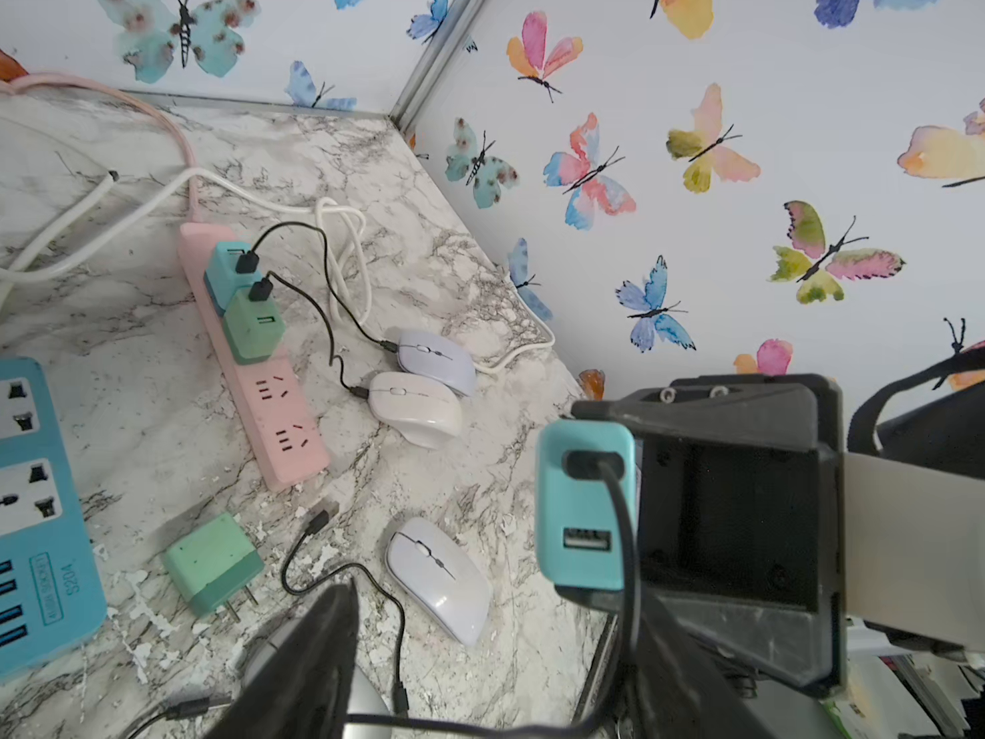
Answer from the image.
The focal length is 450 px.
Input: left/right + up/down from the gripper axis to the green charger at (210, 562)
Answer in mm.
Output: 171 mm left / 153 mm down
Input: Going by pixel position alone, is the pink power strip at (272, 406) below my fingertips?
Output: no
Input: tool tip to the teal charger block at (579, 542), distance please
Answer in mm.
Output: 32 mm
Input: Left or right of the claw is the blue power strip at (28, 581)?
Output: left
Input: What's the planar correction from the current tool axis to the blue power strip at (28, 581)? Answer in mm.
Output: 231 mm left / 115 mm down
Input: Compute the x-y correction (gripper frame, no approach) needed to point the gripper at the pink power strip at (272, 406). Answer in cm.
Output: 16.6 cm left / 11.3 cm down
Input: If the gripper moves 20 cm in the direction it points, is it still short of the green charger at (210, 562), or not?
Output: no
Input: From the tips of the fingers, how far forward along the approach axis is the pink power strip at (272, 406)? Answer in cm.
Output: 23.6 cm
